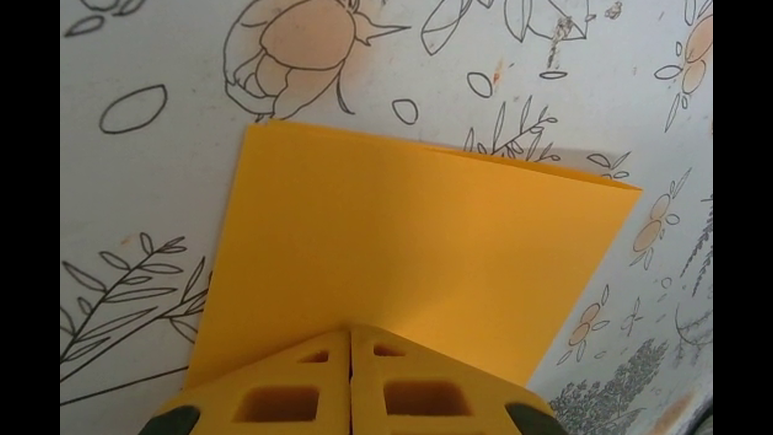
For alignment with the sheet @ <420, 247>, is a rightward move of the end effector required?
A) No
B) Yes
B
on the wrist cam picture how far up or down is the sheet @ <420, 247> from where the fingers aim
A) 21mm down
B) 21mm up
B
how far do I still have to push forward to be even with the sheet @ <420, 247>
5mm
